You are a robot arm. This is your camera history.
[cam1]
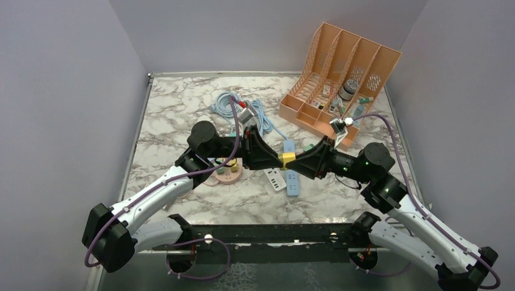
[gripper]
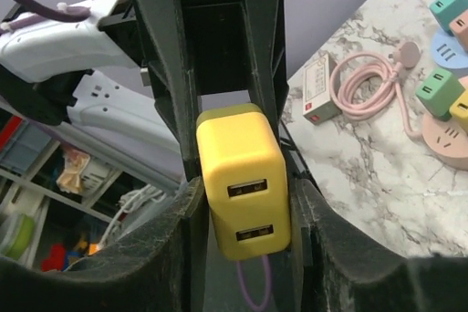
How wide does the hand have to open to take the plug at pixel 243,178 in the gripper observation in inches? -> 1.0
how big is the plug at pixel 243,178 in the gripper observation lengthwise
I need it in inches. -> 2.1
